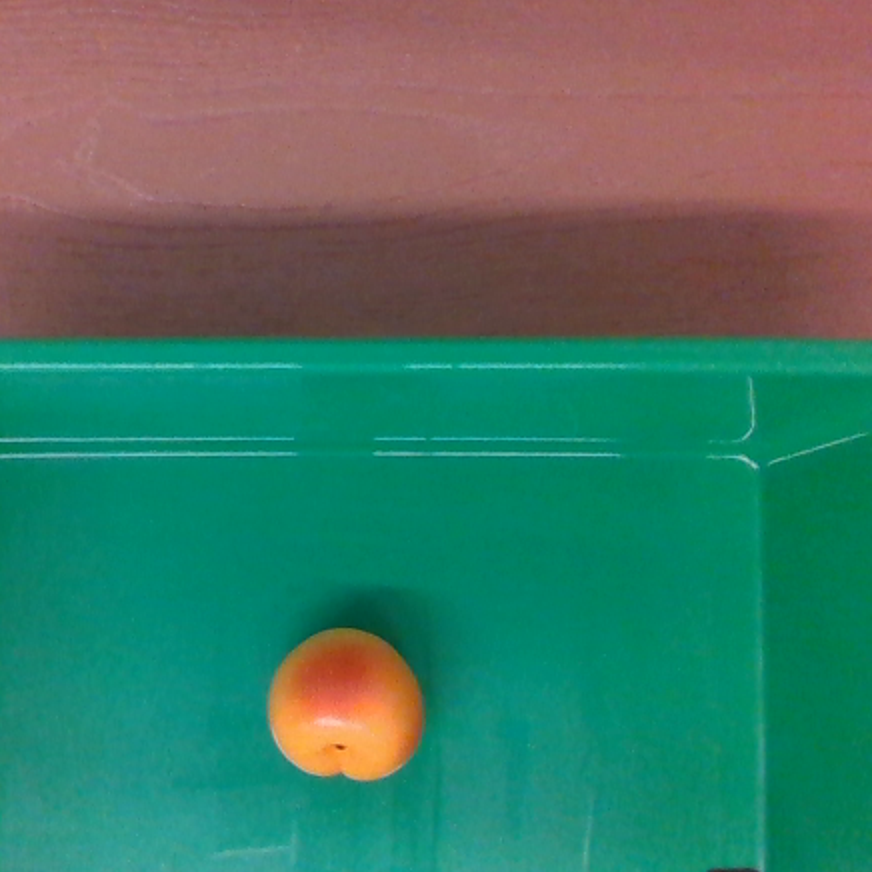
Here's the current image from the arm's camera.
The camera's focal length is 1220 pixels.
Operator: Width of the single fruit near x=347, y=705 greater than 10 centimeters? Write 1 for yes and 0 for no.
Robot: 0
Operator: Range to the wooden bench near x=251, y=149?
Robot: 53.0 centimeters
